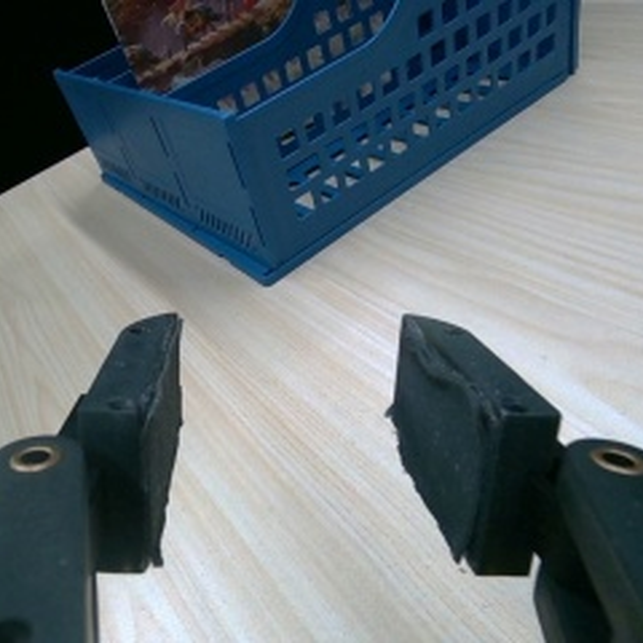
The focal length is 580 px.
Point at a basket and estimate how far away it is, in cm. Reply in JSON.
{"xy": [271, 154], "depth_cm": 28.3}
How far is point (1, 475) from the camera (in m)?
0.067
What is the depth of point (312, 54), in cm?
45.3
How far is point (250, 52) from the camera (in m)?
0.425
